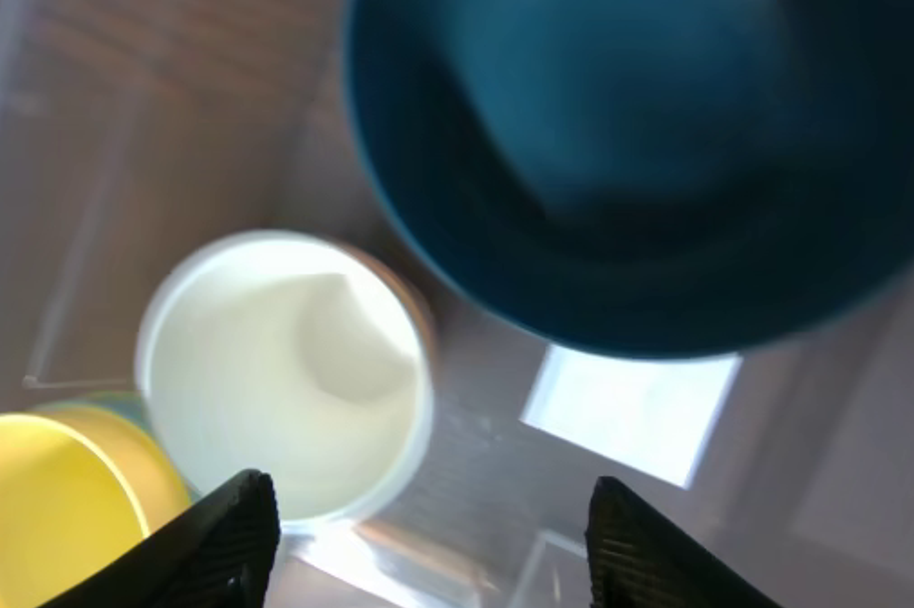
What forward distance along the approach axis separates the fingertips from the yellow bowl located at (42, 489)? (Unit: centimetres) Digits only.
8

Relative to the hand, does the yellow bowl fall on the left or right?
left

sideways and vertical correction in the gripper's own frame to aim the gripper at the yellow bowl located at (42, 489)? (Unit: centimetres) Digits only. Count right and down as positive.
-13, 6

